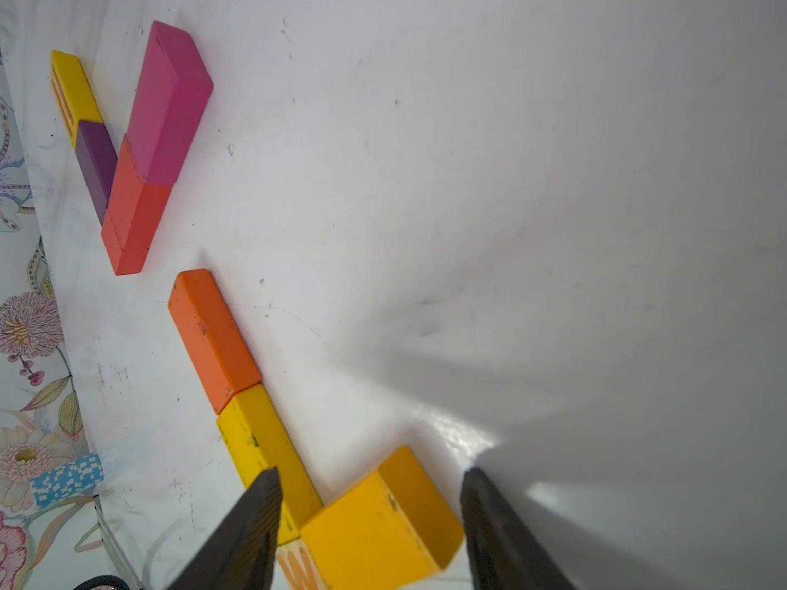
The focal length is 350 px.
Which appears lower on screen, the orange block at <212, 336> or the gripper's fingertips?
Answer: The gripper's fingertips.
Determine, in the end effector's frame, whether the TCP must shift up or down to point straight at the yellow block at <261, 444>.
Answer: Down.
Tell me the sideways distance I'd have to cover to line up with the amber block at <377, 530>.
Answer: Right: 0.2 centimeters.
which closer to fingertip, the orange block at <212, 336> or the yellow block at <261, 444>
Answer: The yellow block.
